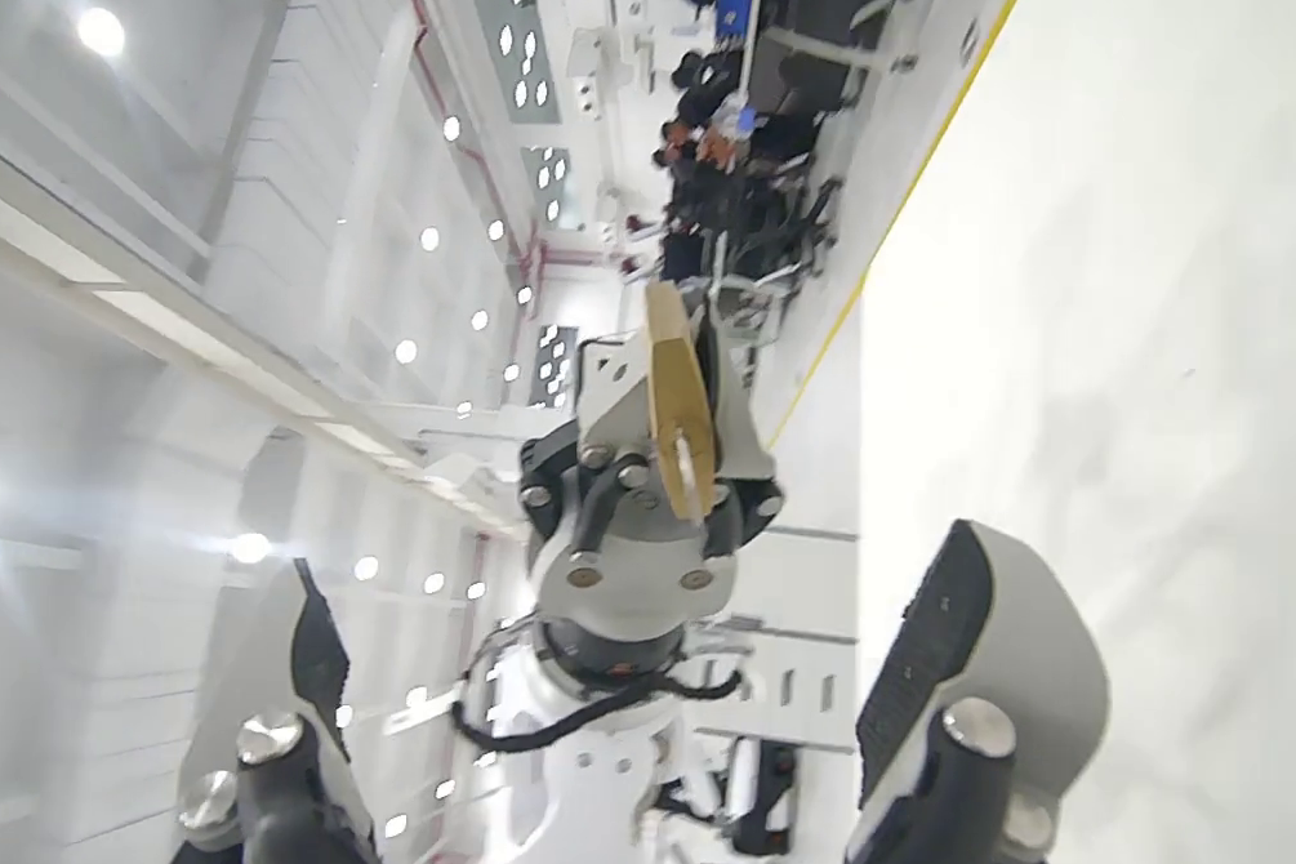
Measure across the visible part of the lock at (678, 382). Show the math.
True size ≈ 6.2 cm
Edges: (670, 284), (690, 522)
Apparent size = √((690 - 670)² + (522 - 284)²) = 239 px
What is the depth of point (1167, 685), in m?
0.197
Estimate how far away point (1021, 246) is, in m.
0.304
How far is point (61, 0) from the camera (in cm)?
270.6
